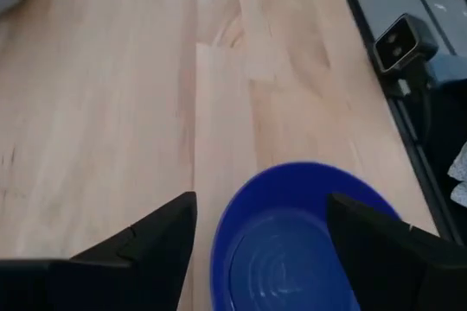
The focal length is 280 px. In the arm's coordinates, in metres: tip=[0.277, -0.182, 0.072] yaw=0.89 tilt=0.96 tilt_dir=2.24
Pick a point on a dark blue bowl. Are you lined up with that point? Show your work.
Dark blue bowl: pixel (276, 269)
Where the gripper would land if lowered straight down: (218, 253)
Gap right in the image ≈ 0.042 m
Gap up in the image ≈ -0.004 m
Image right, in the arm's axes = (cos(yaw), sin(yaw)) = (cos(0.89), sin(0.89)) = (0.629, 0.777)
Image up, in the arm's axes = (-sin(yaw), cos(yaw)) = (-0.777, 0.629)
Move = gap right × image right + gap up × image up = 0.042 × (0.629, 0.777) + (-0.004) × (-0.777, 0.629) = (0.030, 0.030) m
Goal = tip + move = (0.277, -0.182) + (0.030, 0.030) = (0.307, -0.152) m
Length of the move = √(0.030² + 0.030²) = 0.042 m
Lined up (within 0.02 m)? 0.042 ≥ 0.02, so no
